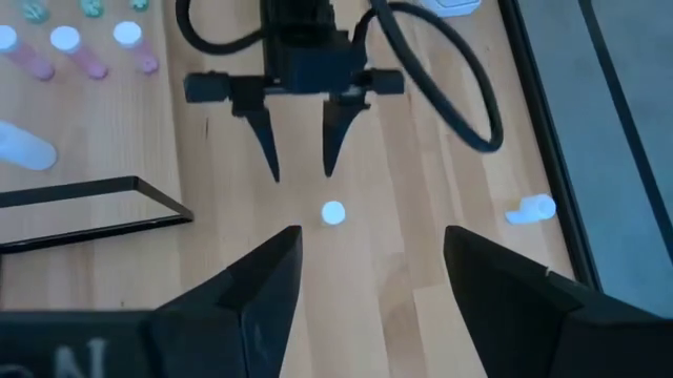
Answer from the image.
- From the camera's view, which way would the white cap @ [66, 40] have to be slid to move it away from the gripper, left or right?
- left
- If this image is rotated 90 degrees counterclockwise, would the bottle @ [26, 151] end up above or below the gripper?
- below
